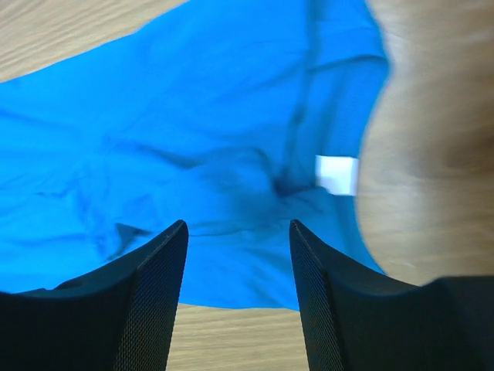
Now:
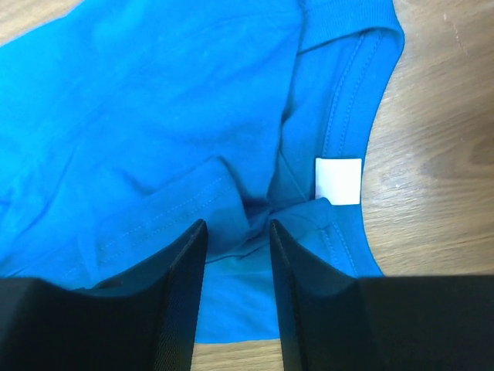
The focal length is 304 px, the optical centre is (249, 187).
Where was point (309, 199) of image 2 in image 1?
[310, 187]
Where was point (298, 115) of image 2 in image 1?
[306, 120]
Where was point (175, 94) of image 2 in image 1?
[210, 99]
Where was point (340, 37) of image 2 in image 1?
[342, 61]
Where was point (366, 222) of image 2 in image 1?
[358, 210]
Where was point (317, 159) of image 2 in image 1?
[317, 156]
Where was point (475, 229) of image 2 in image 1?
[447, 222]
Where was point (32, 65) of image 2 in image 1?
[99, 70]
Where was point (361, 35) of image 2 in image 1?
[359, 61]
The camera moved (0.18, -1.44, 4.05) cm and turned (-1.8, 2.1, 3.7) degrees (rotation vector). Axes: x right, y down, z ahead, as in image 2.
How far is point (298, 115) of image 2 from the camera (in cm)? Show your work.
Match in image 1: (306, 120)
Lens distortion: small
Without the rotation = (306, 120) rotated by (1.8, -2.1, -3.7) degrees = (290, 107)
Parallax in x = 290 - 298 = -8 px, too small to triangulate
Depth ≈ 15.3 cm
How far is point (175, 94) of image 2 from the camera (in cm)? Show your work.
Match in image 1: (210, 99)
Lens distortion: small
Without the rotation = (210, 99) rotated by (1.8, -2.1, -3.7) degrees = (192, 91)
Parallax in x = 192 - 175 = 17 px
Pixels from centre = 192 - 249 = -57 px
Depth = (focal length × move right - pixels from centre × move ahead) / parallax = (304 × 0.18 - (-57) × 4.05) / 17 = (54.72 - (-230.85)) / 17 = 285.57 / 17 = 16.8 cm
